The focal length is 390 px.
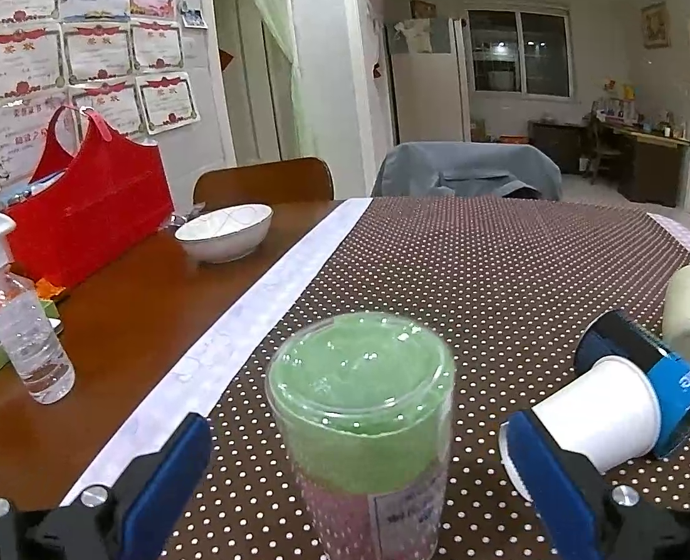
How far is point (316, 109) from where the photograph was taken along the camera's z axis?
225.2 cm

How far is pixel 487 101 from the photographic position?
4353mm

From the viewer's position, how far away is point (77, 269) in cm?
64.4

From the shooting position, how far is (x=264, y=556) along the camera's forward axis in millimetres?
179

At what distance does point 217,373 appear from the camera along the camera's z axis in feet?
1.127

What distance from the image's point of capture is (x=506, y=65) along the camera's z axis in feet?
13.335

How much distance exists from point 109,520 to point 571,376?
0.328 meters

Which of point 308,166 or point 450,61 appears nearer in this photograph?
point 308,166

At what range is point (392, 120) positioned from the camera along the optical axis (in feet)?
11.498

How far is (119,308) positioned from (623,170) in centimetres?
438.2

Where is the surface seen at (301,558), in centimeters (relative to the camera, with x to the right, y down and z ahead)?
(-2.6, 15.7, 17.7)

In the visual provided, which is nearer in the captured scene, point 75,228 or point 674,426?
point 674,426

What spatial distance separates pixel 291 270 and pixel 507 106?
4880 mm

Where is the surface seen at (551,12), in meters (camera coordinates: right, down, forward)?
(2.560, -3.487, 3.503)

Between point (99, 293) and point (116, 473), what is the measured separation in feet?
1.434

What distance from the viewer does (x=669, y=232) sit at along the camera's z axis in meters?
0.539

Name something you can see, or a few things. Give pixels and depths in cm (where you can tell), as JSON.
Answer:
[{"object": "dotted brown cloth", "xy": [480, 278], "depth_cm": 45.3}, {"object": "red bag", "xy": [98, 203], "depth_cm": 68.1}, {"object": "bare wooden tabletop", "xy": [123, 316], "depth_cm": 48.3}, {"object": "clear cup", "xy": [364, 454]}, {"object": "spray bottle", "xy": [22, 316]}, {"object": "white bowl", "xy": [226, 231]}]

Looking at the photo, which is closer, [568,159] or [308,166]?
[308,166]
